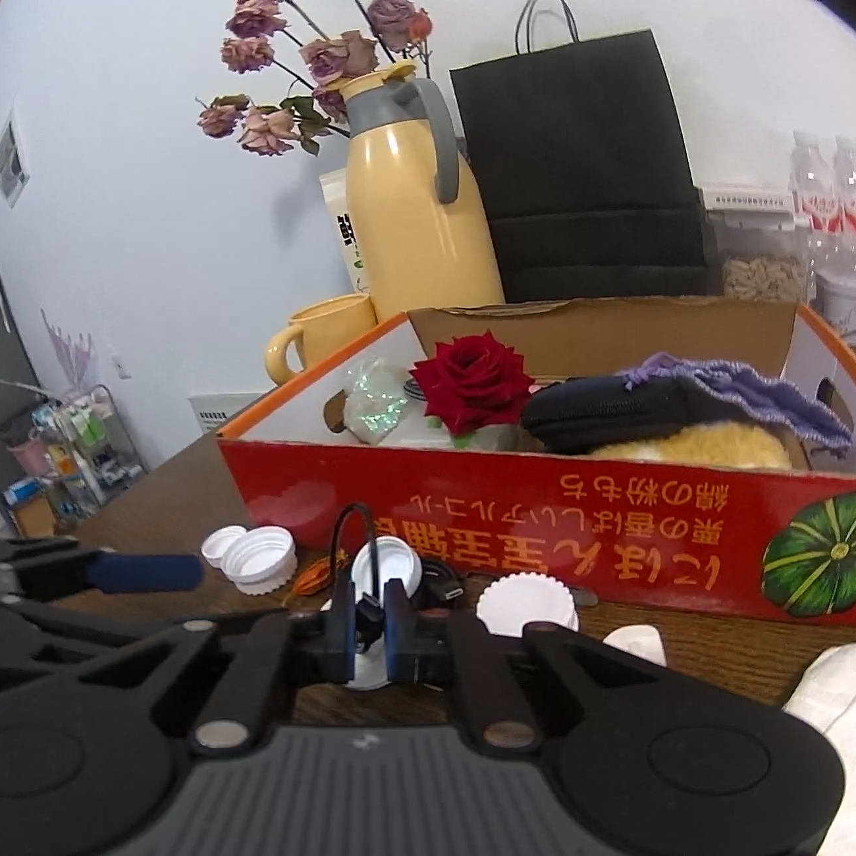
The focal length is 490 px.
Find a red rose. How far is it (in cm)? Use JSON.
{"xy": [473, 384], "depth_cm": 22.4}
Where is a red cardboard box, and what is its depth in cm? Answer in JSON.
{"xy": [671, 554], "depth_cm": 14.9}
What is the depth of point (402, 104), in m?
0.372
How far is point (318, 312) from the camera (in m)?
0.553
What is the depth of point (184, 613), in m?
0.251
